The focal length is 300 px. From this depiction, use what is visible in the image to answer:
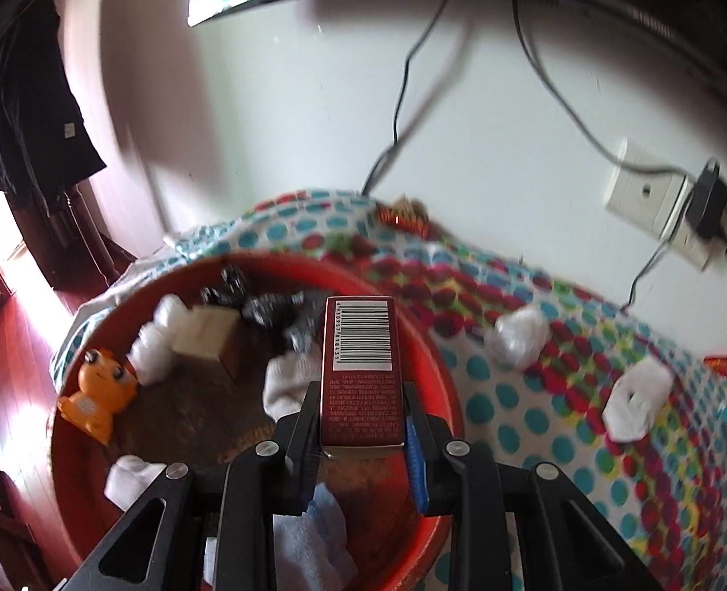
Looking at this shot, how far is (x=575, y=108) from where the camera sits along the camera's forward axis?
0.206 m

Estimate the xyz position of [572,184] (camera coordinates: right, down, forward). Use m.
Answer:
(0.227, -0.124, 0.257)

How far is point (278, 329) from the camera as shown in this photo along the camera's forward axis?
0.218 meters

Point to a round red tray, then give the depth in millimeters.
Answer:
(453,403), 174 millimeters

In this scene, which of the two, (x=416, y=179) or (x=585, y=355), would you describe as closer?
(x=585, y=355)

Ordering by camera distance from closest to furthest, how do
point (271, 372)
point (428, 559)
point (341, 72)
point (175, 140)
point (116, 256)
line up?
point (428, 559) → point (271, 372) → point (341, 72) → point (175, 140) → point (116, 256)

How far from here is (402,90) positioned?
0.277 metres

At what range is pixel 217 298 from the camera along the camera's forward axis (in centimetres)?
24.4

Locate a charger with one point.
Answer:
(708,201)

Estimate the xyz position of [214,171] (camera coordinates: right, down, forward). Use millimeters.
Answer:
(-300, -256, 528)

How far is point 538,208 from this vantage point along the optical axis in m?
0.298

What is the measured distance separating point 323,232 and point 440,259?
0.445 ft

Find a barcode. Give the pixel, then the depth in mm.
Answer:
[362,363], 103 mm

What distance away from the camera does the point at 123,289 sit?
0.498 m

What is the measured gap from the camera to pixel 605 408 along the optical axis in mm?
196

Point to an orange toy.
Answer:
(98, 388)

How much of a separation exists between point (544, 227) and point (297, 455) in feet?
1.153

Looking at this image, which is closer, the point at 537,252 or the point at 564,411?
the point at 564,411

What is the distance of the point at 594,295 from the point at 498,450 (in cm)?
26.1

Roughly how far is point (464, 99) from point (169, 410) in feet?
1.341

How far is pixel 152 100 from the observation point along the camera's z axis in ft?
1.551
